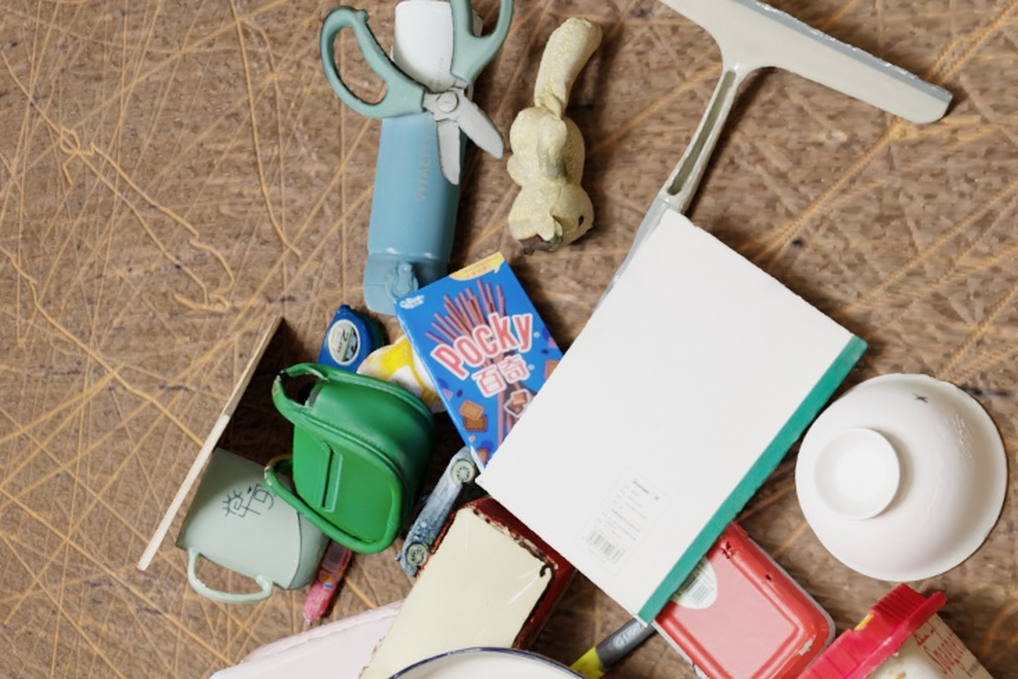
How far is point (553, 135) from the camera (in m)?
0.81
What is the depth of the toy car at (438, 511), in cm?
90.1
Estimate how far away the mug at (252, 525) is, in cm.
98.1
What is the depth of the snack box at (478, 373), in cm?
86.3
